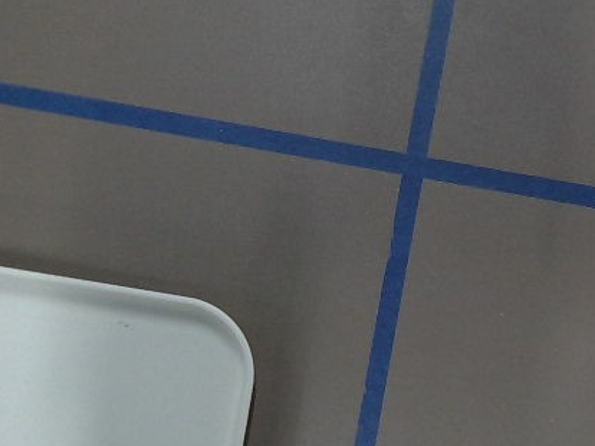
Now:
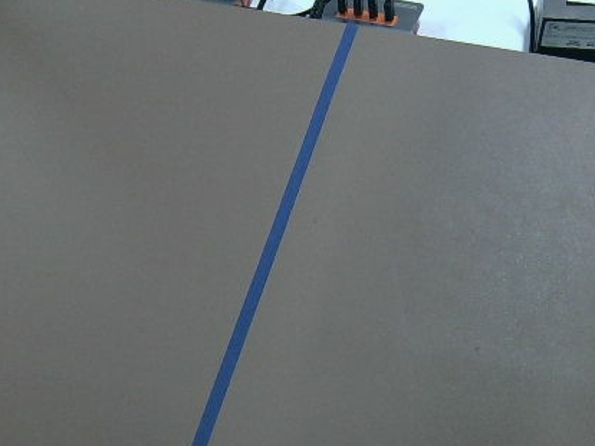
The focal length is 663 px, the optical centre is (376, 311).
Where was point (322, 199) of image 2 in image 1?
out of view
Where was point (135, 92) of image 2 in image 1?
out of view
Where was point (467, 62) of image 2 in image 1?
out of view
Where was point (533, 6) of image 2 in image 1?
out of view
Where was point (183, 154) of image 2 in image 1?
out of view
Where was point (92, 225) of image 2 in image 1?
out of view
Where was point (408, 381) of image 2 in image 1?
out of view
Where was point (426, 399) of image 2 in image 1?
out of view
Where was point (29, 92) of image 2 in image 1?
out of view
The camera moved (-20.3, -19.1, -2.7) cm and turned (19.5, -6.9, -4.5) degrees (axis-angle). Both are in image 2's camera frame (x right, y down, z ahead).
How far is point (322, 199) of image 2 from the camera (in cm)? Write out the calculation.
Match in image 1: out of view, so can't triangulate
Estimated depth ≈ 47.2 cm
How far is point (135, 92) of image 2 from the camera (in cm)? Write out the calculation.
Match in image 1: out of view, so can't triangulate
Estimated depth ≈ 51.6 cm
